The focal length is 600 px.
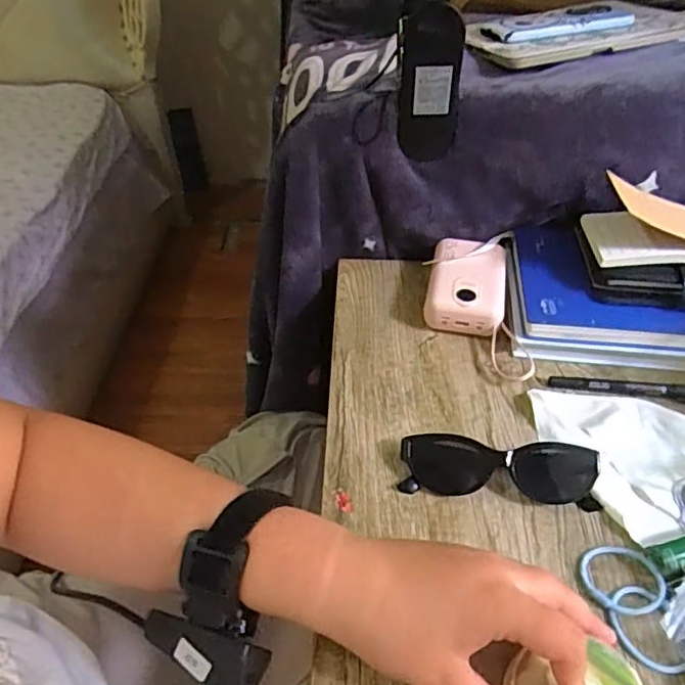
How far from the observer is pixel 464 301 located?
20.95 inches

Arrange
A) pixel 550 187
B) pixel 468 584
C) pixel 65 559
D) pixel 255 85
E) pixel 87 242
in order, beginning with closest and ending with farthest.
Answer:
pixel 468 584
pixel 65 559
pixel 550 187
pixel 87 242
pixel 255 85

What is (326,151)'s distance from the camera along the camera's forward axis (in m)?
0.54

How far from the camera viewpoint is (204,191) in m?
2.07

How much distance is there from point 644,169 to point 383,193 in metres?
0.24

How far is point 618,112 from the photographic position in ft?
1.69

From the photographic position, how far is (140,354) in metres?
1.50

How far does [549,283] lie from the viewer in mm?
540

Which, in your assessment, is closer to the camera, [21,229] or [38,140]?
[21,229]

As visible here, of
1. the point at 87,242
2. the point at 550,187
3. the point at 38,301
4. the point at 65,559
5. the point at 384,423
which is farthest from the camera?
the point at 87,242

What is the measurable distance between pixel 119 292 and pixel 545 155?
1229mm

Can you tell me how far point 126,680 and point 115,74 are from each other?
153.6 cm

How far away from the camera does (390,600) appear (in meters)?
0.31

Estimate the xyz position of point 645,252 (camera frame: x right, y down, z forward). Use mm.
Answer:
(255, -76, 507)

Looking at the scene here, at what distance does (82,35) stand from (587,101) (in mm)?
1436

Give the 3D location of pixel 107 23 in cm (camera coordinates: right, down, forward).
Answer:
(-58.9, -80.1, 151.0)

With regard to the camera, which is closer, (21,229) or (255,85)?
(21,229)

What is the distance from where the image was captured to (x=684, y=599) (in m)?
0.37

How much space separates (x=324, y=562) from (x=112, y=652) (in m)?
0.27

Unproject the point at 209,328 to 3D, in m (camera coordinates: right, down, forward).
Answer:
(-0.364, -0.038, 1.641)

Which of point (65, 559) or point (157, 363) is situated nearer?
point (65, 559)

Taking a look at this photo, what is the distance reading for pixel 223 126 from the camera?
2.05 m

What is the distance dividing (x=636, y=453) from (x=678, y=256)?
0.17m
